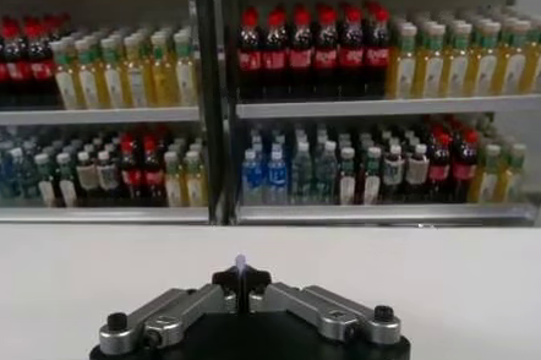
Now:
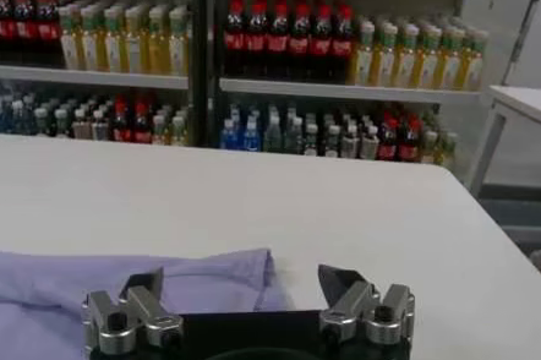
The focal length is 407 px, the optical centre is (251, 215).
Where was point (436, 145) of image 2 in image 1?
[499, 160]
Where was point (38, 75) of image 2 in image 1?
[36, 118]
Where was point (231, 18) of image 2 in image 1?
[245, 35]
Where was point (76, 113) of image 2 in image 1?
[80, 156]
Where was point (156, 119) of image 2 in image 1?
[167, 156]
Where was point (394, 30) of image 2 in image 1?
[441, 29]
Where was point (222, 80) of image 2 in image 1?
[239, 106]
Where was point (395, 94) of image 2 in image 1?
[447, 105]
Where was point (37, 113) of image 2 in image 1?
[38, 160]
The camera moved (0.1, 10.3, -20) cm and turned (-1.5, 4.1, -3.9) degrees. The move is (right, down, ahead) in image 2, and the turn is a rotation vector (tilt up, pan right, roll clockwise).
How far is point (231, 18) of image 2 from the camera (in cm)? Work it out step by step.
Same point in image 1: (245, 35)
Lens distortion: small
Corrected for the turn = (245, 35) rotated by (1.5, -4.1, 3.9) degrees = (228, 21)
Disparity in x = 228 − 231 = -3 px, too small to triangulate
Depth by eye ≈ 129.7 cm
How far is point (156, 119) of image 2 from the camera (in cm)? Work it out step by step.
Same point in image 1: (167, 156)
Lens distortion: small
Corrected for the turn = (167, 156) rotated by (1.5, -4.1, 3.9) degrees = (140, 137)
Disparity in y = 137 − 119 = 18 px
Pixels from centre = 137 − 215 = -78 px
Depth = (focal length × move down − pixels from centre × move ahead) ÷ disparity = (407 × 10.3 − (-78) × (-20)) ÷ 18 = (4192.1 − 1560) ÷ 18 = 2632.1 ÷ 18 = 146.2 cm
